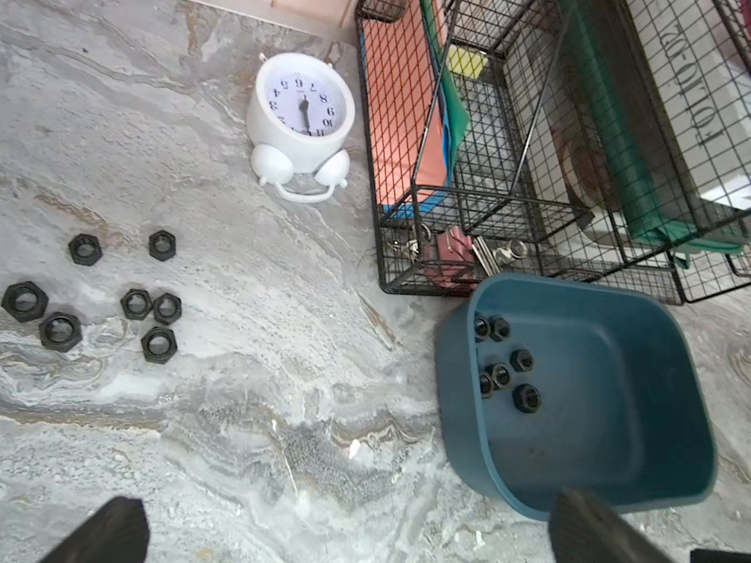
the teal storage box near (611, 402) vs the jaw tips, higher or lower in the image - higher
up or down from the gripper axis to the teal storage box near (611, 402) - down
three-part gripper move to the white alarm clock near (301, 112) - 2 inches to the left, 1 inch up, 12 inches forward
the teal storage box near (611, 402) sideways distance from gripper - 10 inches to the right
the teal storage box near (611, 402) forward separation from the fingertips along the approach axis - 10 inches
